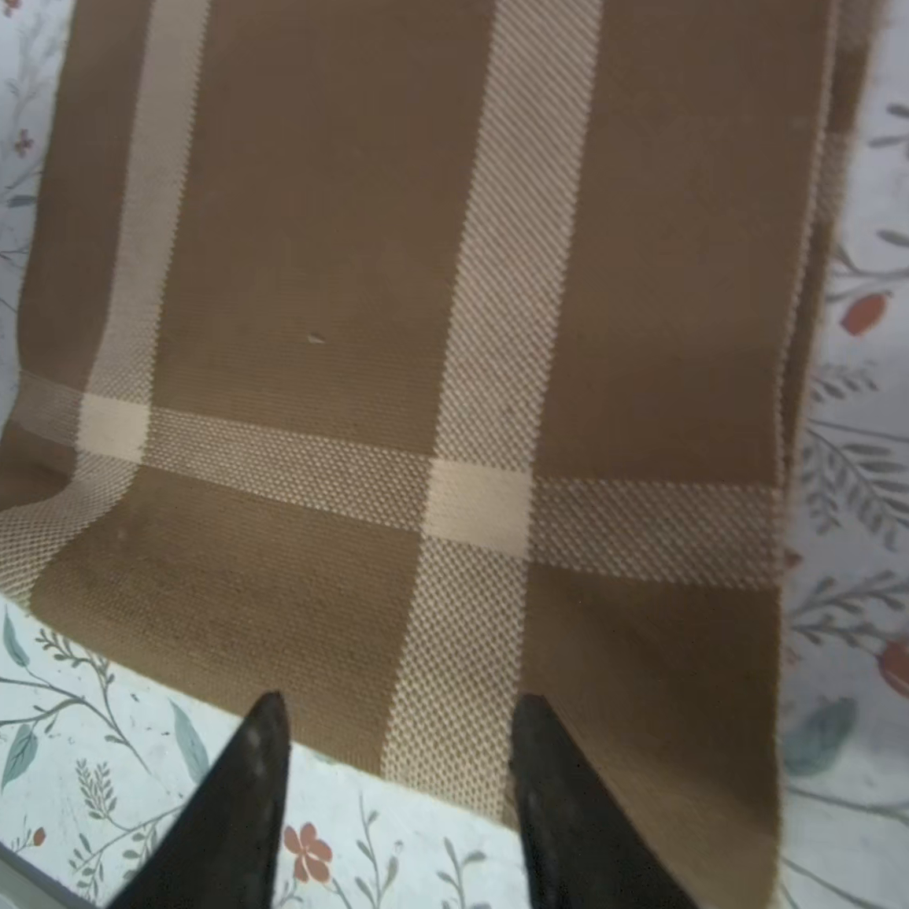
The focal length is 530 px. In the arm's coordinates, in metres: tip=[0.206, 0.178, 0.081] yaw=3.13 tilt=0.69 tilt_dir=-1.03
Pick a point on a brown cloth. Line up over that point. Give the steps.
Brown cloth: pixel (415, 320)
Spot straight below the gripper: (491, 638)
Error right in the picture: about -0.021 m
Error up in the picture: about 0.089 m
Picture right, in the arm's axes = (cos(yaw), sin(yaw)) = (cos(3.13), sin(3.13)) = (-1.000, 0.012)
Picture up, in the arm's axes = (-sin(yaw), cos(yaw)) = (-0.012, -1.000)
Move = error right * picture right + error up * picture up = -0.021 * (-1.000, 0.012) + 0.089 * (-0.012, -1.000) = (0.020, -0.089) m
Goal = tip + move = (0.206, 0.178) + (0.020, -0.089) = (0.226, 0.089) m
Length of the move = sqrt(0.020^2 + (-0.089)^2) = 0.091 m
Lined up before the move (within 0.02 m)? 0.091 >= 0.02, so no
